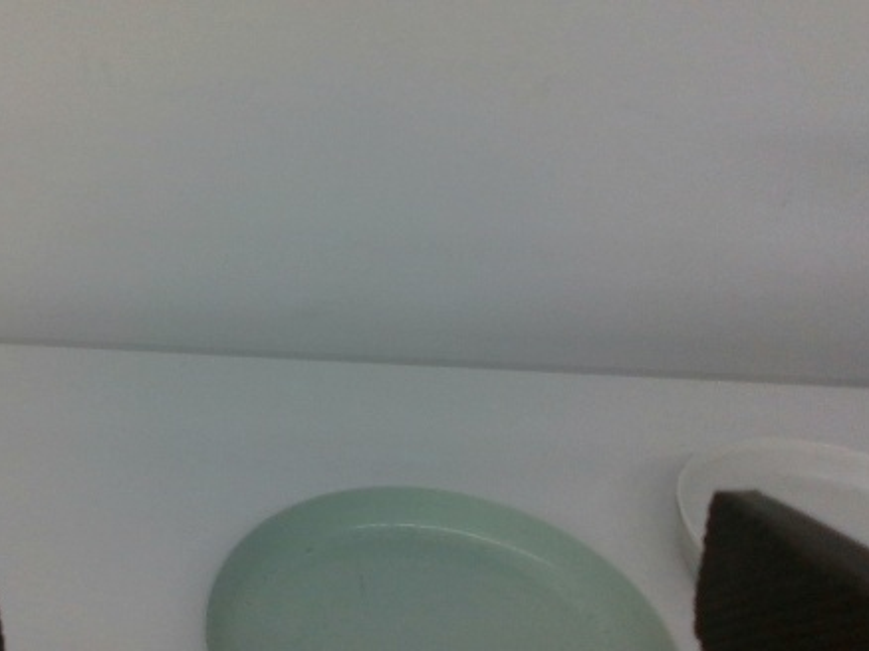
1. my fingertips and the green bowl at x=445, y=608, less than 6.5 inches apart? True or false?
False
